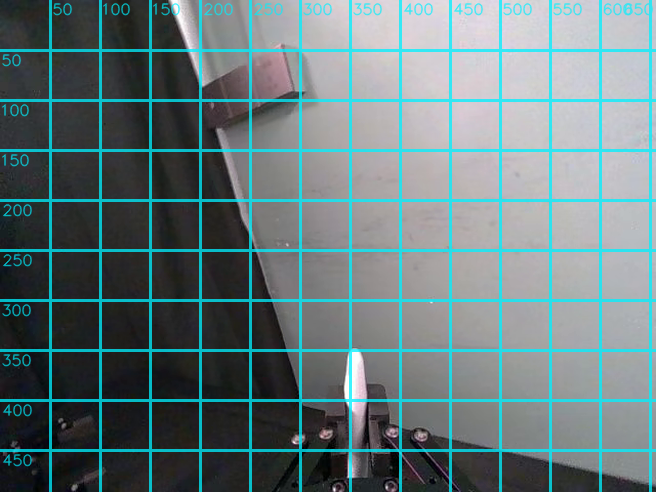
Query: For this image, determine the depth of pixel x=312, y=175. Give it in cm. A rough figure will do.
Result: 84 cm
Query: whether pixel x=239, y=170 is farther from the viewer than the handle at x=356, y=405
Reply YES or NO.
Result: YES
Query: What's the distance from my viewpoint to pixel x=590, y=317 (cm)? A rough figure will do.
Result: 62 cm
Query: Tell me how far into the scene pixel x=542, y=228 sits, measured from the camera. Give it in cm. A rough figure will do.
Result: 62 cm
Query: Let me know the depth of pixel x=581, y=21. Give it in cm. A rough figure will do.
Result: 52 cm
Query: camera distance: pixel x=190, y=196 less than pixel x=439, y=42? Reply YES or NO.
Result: NO
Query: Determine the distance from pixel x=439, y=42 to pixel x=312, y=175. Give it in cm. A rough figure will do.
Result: 34 cm
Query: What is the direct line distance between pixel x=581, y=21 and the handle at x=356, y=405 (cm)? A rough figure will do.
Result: 60 cm
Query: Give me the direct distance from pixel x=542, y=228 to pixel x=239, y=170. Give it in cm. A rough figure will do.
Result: 65 cm
